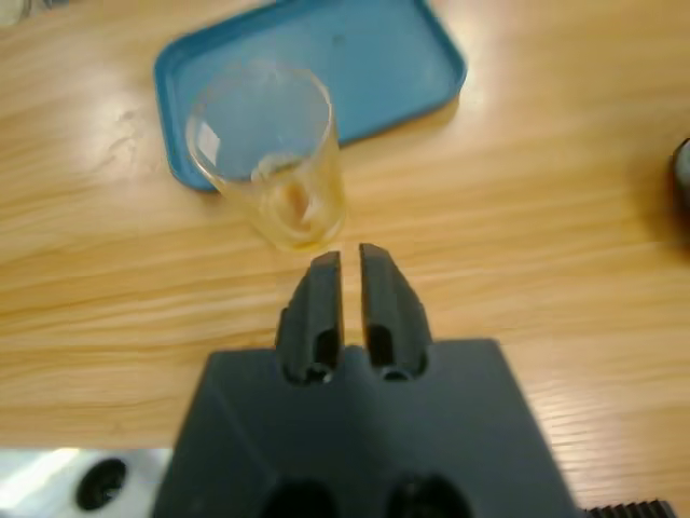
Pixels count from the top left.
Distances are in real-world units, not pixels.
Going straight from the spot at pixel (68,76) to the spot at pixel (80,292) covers 24.0 cm.
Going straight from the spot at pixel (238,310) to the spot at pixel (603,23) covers 36.3 cm.
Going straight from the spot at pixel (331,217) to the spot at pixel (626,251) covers 18.8 cm.
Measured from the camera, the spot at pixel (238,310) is 21.7 cm away.
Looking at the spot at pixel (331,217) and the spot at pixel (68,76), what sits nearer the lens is the spot at pixel (331,217).
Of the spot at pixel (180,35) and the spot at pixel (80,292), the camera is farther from the spot at pixel (180,35).
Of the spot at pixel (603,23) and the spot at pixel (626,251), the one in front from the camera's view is the spot at pixel (626,251).
